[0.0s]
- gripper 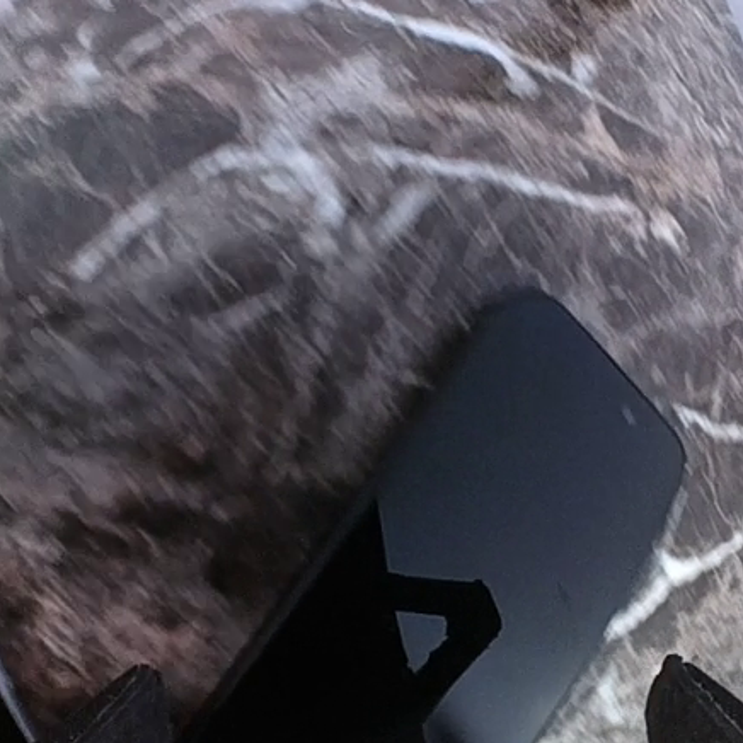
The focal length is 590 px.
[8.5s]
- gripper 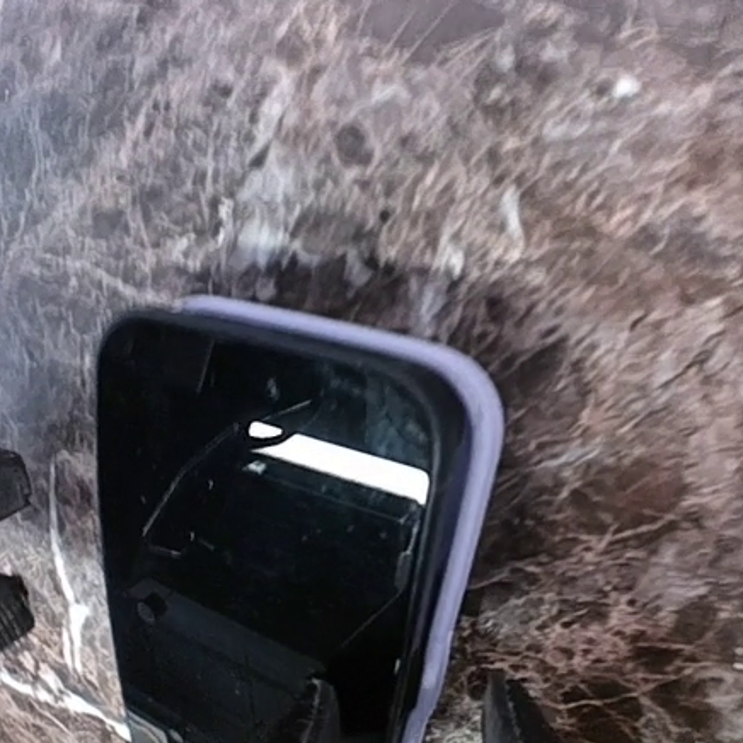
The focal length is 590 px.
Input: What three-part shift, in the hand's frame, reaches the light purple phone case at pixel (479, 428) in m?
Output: I'd say 0.010 meters to the right, 0.047 meters up and 0.015 meters forward.
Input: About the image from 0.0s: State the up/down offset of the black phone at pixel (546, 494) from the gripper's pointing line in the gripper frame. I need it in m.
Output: Looks like 0.012 meters up.
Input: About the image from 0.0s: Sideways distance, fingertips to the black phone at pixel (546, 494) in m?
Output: I'd say 0.031 meters to the right.
